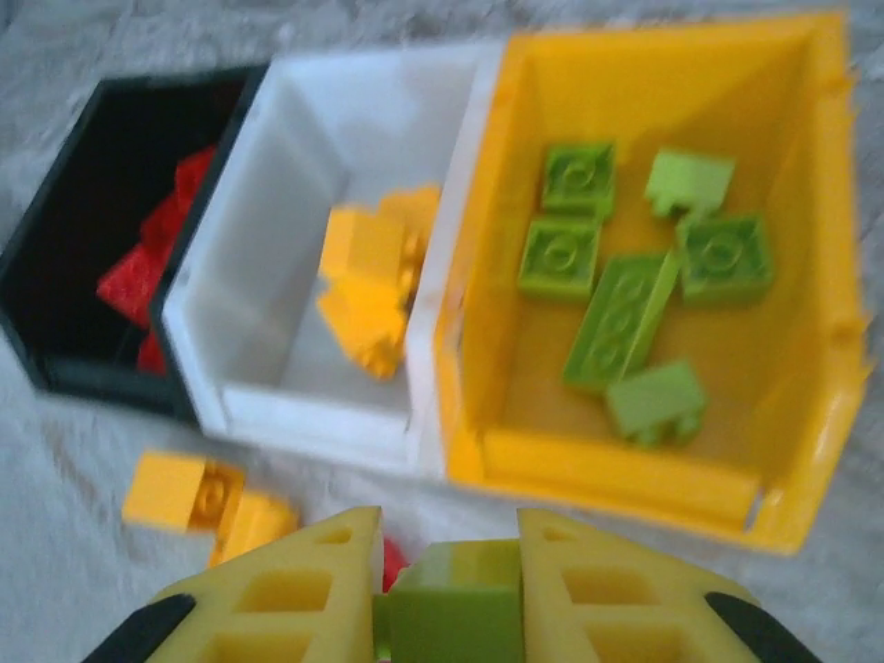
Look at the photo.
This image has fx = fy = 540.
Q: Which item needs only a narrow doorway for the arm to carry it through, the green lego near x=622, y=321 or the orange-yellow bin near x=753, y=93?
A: the green lego
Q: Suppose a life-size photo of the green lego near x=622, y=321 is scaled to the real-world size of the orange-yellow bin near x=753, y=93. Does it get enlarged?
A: yes
